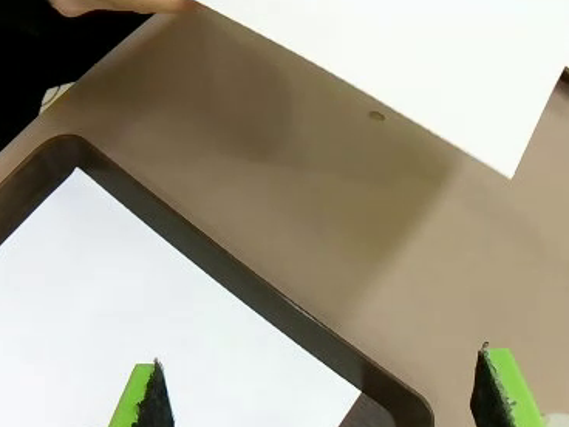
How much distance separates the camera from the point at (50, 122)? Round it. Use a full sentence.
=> The range from the camera to the point at (50, 122) is 46 centimetres.
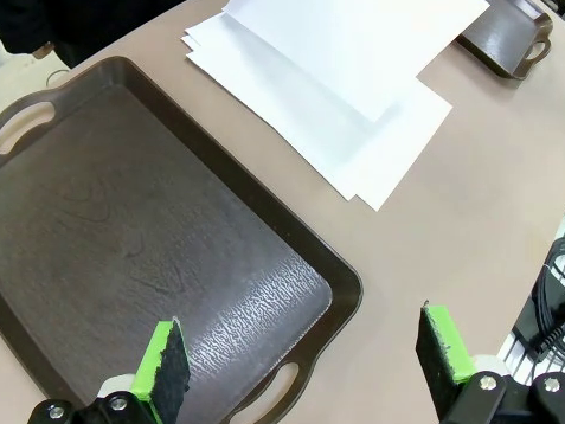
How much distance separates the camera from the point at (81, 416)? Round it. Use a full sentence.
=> The range from the camera to the point at (81, 416) is 9 centimetres.
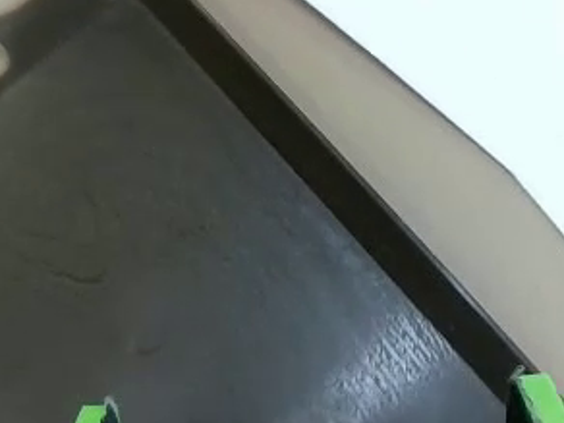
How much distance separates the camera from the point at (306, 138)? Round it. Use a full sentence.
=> The range from the camera to the point at (306, 138) is 35 centimetres.
